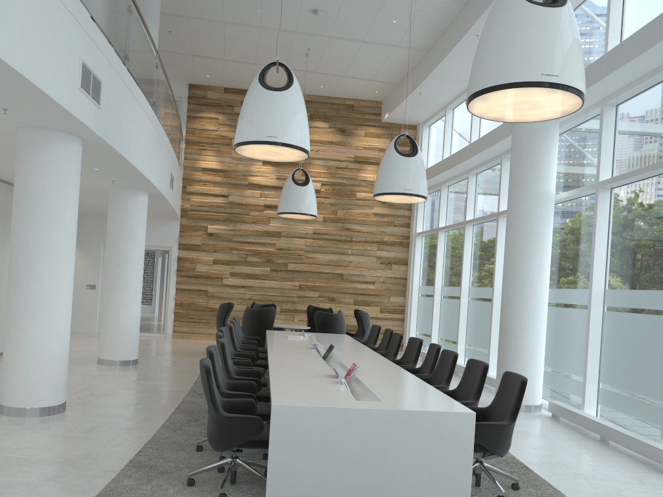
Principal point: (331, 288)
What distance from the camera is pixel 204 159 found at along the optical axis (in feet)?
49.6

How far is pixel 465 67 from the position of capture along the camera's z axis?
11449 mm

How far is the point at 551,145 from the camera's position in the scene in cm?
820

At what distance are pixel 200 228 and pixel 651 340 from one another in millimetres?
11382

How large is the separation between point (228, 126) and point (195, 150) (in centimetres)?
108

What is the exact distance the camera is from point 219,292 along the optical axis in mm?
15142

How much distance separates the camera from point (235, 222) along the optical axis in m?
15.2

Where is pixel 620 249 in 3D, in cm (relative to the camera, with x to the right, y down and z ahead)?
(363, -49, 721)

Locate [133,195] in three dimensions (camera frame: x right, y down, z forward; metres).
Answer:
(-3.43, -1.62, 9.95)

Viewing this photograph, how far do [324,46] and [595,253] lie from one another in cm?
756

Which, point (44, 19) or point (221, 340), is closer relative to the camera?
point (44, 19)

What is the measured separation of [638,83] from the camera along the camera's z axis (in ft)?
22.2

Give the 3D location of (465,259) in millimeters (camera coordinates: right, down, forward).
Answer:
(2844, -619, 12213)

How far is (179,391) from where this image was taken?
318 inches

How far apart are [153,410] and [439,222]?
892 cm

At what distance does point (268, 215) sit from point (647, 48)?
10503mm

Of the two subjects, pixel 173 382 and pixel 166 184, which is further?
pixel 166 184

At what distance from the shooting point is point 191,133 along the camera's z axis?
15.1 meters

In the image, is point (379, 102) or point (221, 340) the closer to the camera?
point (221, 340)

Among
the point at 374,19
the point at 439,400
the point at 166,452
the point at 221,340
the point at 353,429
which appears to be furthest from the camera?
the point at 374,19

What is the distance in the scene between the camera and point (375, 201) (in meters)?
15.5

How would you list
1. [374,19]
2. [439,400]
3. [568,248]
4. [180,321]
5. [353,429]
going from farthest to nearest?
[180,321] > [374,19] > [568,248] > [439,400] > [353,429]

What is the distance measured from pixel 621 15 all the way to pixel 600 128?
1.49m
